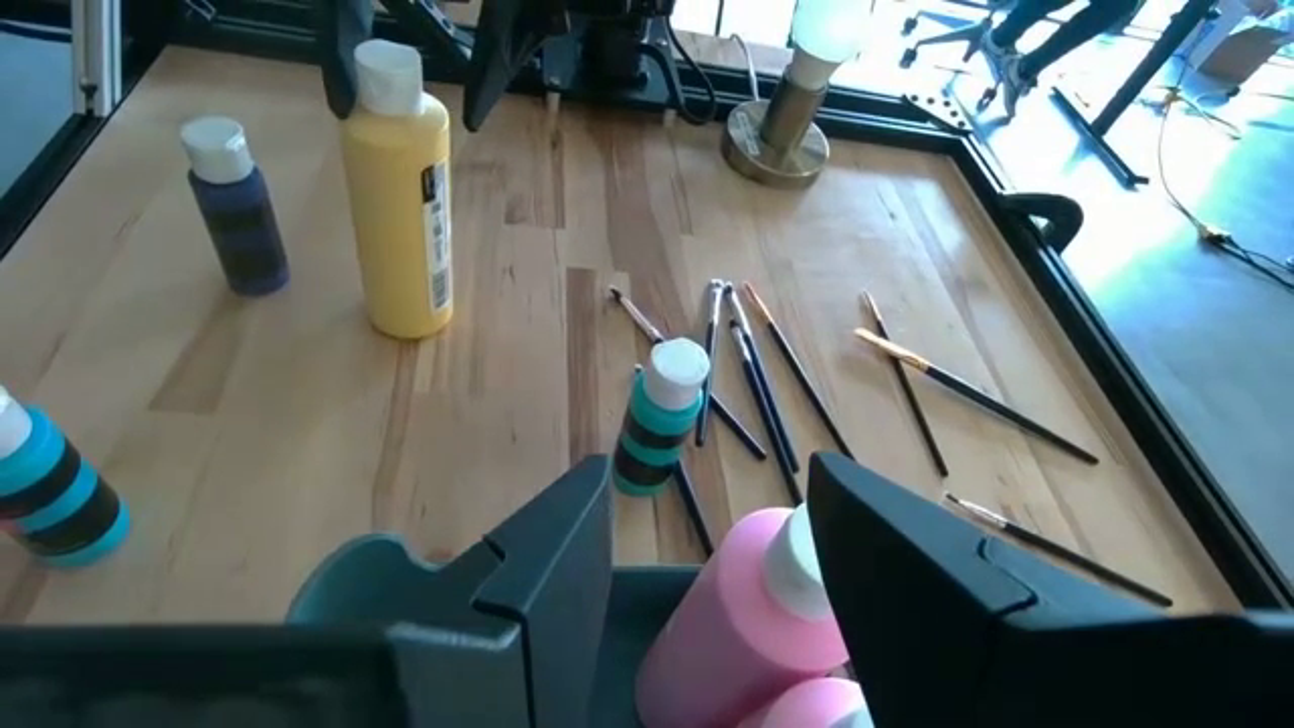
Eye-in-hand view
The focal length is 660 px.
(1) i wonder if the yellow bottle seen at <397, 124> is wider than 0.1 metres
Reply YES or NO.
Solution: NO.
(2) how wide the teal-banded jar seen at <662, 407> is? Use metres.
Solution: The width of the teal-banded jar seen at <662, 407> is 0.03 metres.
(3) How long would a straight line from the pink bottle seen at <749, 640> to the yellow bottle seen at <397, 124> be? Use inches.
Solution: In the real scene, the pink bottle seen at <749, 640> and the yellow bottle seen at <397, 124> are separated by 10 inches, point to point.
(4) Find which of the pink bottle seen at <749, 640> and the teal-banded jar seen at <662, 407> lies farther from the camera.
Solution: Of the pink bottle seen at <749, 640> and the teal-banded jar seen at <662, 407>, the one with the larger depth is the teal-banded jar.
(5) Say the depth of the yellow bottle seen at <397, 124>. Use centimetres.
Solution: The camera sees the yellow bottle seen at <397, 124> at a depth of 29 centimetres.
